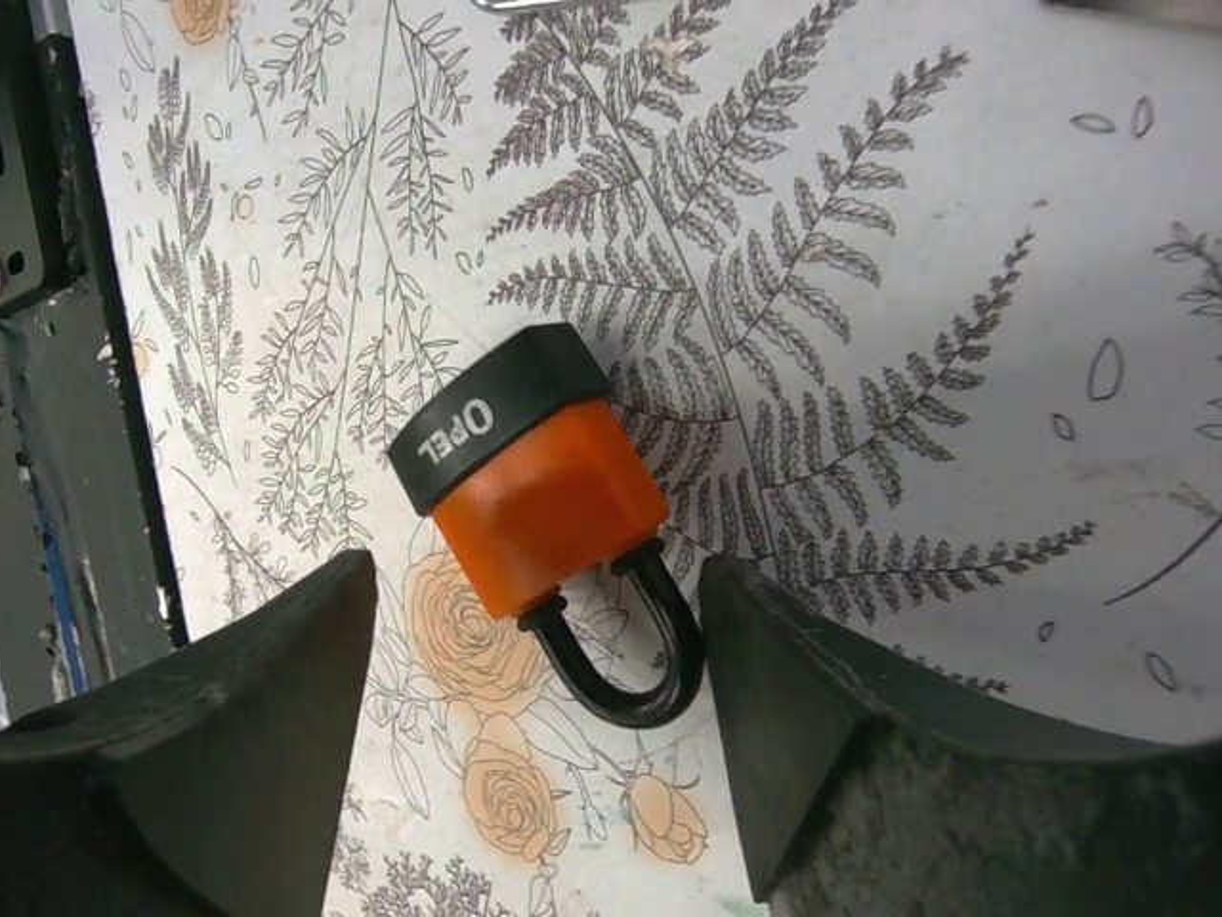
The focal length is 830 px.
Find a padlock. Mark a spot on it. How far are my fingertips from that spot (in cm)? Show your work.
Where the fingertips would meet: at (537, 569), depth ≈ 14.9 cm
Padlock: at (514, 459), depth ≈ 14.6 cm
Forward = object depth − fingertip depth = 14.6 − 14.9 = -0.3 cm
Right of the fingertips ≈ -0.4 cm
Down from the fingertips ≈ -2.0 cm
Distance = √(forward² + right² + down²) = √((-0.3)² + (-0.4)² + (-2.0)²) = 2.1 cm
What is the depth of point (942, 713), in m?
0.076
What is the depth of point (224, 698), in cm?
8.1
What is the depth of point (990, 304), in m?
0.122
